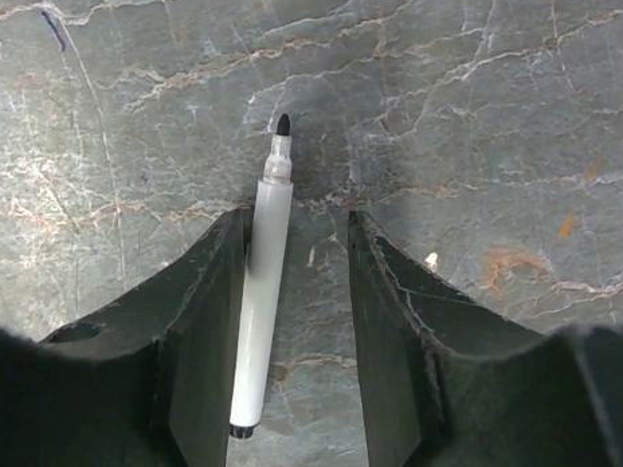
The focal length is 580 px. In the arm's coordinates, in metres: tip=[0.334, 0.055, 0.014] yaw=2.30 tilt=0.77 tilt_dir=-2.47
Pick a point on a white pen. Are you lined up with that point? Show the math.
White pen: pixel (262, 290)
Going straight down, the gripper lands at: (295, 222)
Offset right in the picture: about -0.009 m
Offset up in the picture: about -0.017 m
Picture right, in the arm's axes = (cos(yaw), sin(yaw)) = (cos(2.30), sin(2.30)) = (-0.666, 0.746)
Picture up, in the arm's axes = (-sin(yaw), cos(yaw)) = (-0.746, -0.666)
Move = offset right * picture right + offset up * picture up = -0.009 * (-0.666, 0.746) + (-0.017) * (-0.746, -0.666) = (0.019, 0.005) m
Target = tip + move = (0.334, 0.055) + (0.019, 0.005) = (0.353, 0.060) m
Distance to move = sqrt(0.019^2 + 0.005^2) = 0.01965 m
Lined up (within 0.02 m)? 0.01965 < 0.02, so yes
